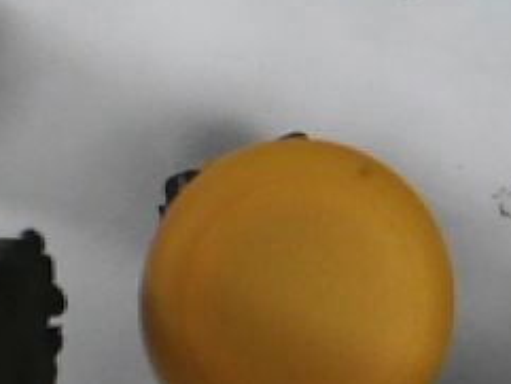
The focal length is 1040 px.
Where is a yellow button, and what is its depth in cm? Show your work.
Location: (300, 268)
Opposite edges: (143, 302), (452, 302)
Size in the image = 452 - 143 = 309 px
Actual size ≈ 3.8 cm
Distance = focal length · actual size / size in the image = 1040 · 3.8 / 309 = 12.8 cm
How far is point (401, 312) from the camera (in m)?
0.127
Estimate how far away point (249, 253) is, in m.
0.126
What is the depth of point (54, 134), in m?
0.197
